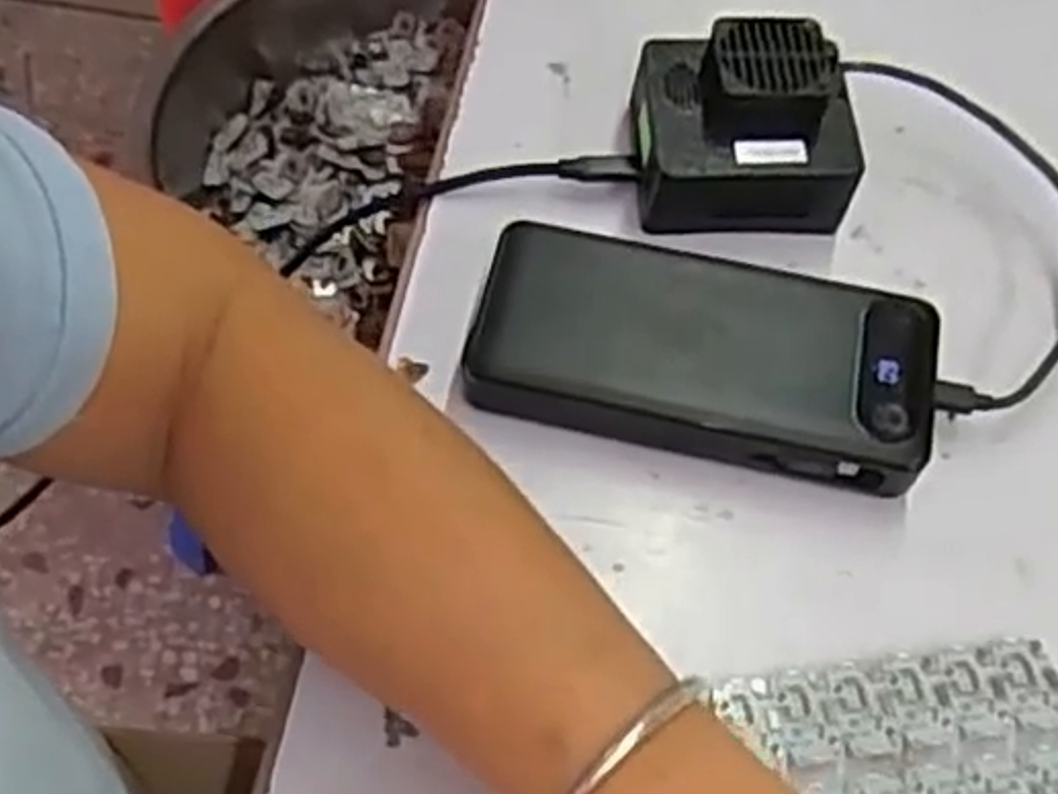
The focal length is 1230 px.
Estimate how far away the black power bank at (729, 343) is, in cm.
44.0
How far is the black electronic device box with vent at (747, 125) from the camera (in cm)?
47.7
